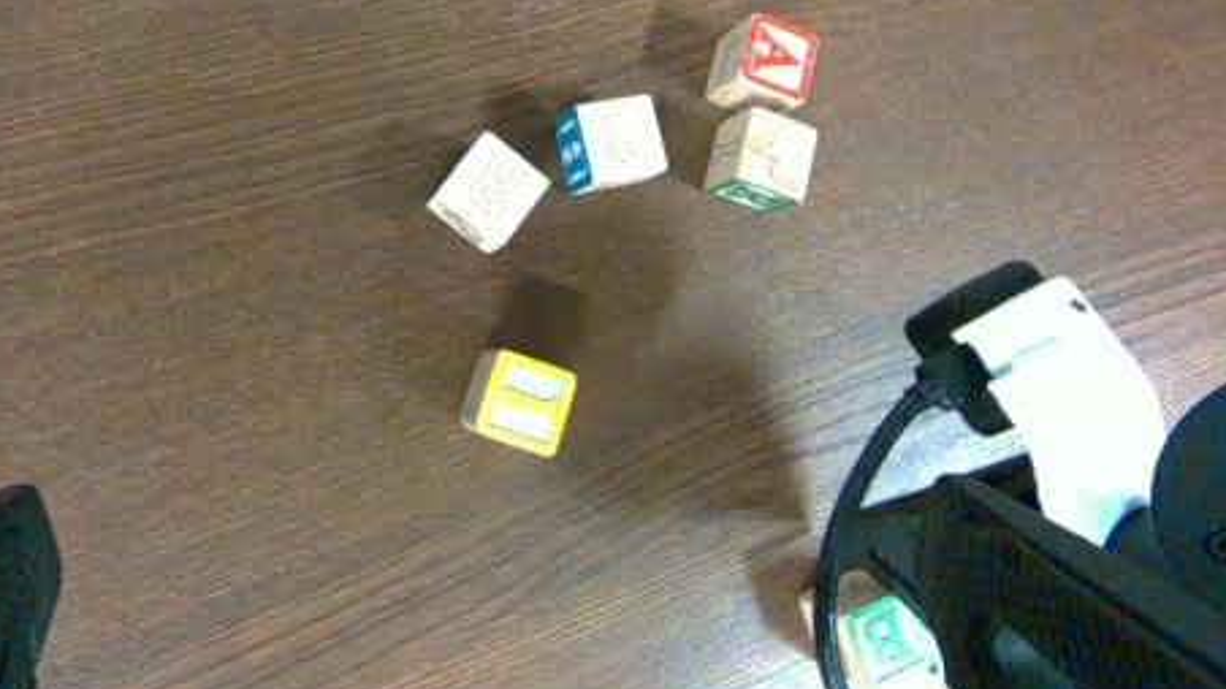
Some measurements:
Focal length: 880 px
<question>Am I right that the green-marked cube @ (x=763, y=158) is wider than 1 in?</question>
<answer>Yes.</answer>
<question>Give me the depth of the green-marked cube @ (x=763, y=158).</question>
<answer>13.5 in.</answer>
